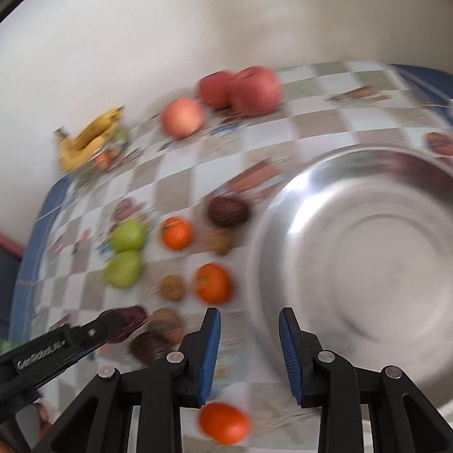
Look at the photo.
Operator: What width must the gripper clear to close on the dark wrinkled fruit @ (x=224, y=210)?
Robot: approximately 1.5 in
Operator: how far away is the steel bowl from the camera in this shot
Robot: approximately 6.4 in
Operator: need distance the orange @ (x=222, y=422) to the steel bowl @ (x=388, y=257)
Robot: approximately 7.0 in
